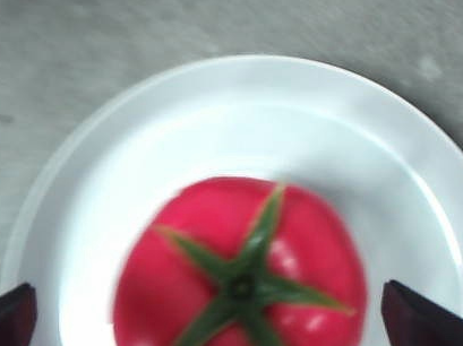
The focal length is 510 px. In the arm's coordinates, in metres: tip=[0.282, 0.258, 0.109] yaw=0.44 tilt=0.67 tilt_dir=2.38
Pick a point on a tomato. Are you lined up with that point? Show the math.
Tomato: at (241, 293)
Spot straight below the gripper: (226, 299)
Gap right in the image ≈ 0.003 m
Gap up in the image ≈ 0.002 m
Image right, in the arm's axes = (cos(yaw), sin(yaw)) = (cos(0.44), sin(0.44)) = (0.905, 0.426)
Image up, in the arm's axes = (-sin(yaw), cos(yaw)) = (-0.426, 0.905)
Move = gap right · image right + gap up · image up = 0.003 · (0.905, 0.426) + 0.002 · (-0.426, 0.905) = (0.002, 0.003) m
Target = tip + move = (0.282, 0.258) + (0.002, 0.003) = (0.284, 0.261) m
Length of the move = √(0.002² + 0.003²) = 0.004 m
Lined up (within 0.02 m)? 0.004 < 0.02, so yes
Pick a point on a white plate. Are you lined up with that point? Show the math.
White plate: at (307, 123)
Spot straight below the gripper: (226, 299)
Gap right in the image ≈ 0.018 m
Gap up in the image ≈ 0.069 m
Image right, in the arm's axes = (cos(yaw), sin(yaw)) = (cos(0.44), sin(0.44)) = (0.905, 0.426)
Image up, in the arm's axes = (-sin(yaw), cos(yaw)) = (-0.426, 0.905)
Move = gap right · image right + gap up · image up = 0.018 · (0.905, 0.426) + 0.069 · (-0.426, 0.905) = (-0.013, 0.070) m
Target = tip + move = (0.282, 0.258) + (-0.013, 0.070) = (0.269, 0.328) m
Length of the move = √((-0.013)² + 0.070²) = 0.071 m
Lined up (within 0.02 m)? 0.071 ≥ 0.02, so no
